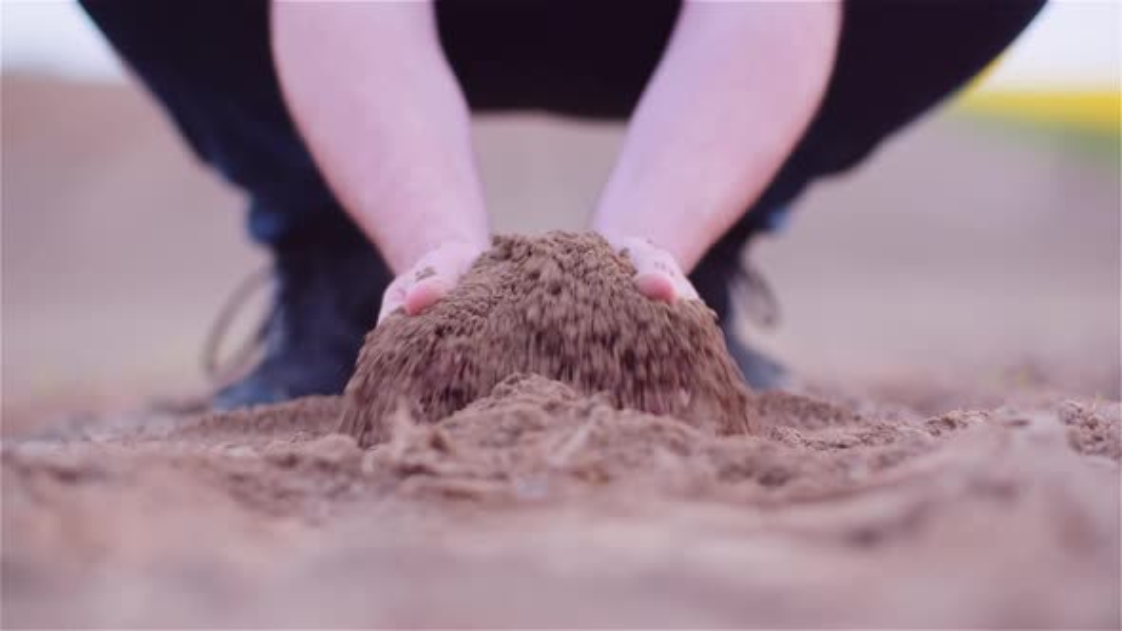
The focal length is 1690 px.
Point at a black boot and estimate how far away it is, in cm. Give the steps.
Location: (312, 320)
Edge pixels: (259, 403), (362, 238)
Size in pixels = sqrt((362 - 259)^2 + (403 - 238)^2) = 195 px
Actual size ≈ 14.0 cm
Distance from the camera = focal length * actual size / size in pixels = 1690 * 14.0 / 195 = 121.3 cm
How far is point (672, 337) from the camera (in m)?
0.74
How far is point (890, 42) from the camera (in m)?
1.07
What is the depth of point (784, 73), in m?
0.89
